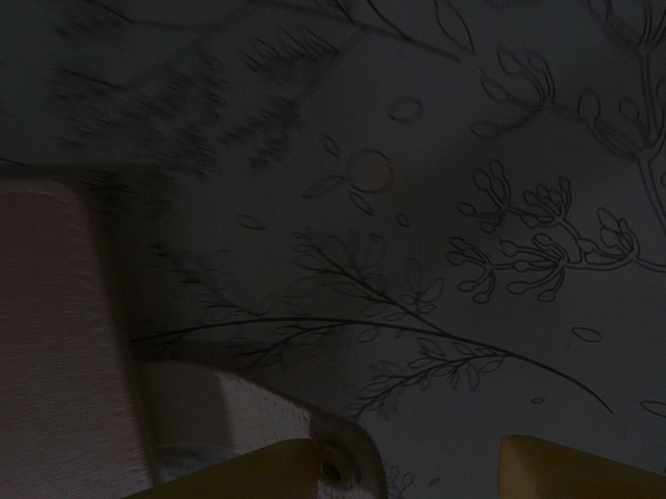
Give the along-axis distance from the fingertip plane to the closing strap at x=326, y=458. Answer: 6 millimeters
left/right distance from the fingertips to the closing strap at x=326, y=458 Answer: 17 millimeters left
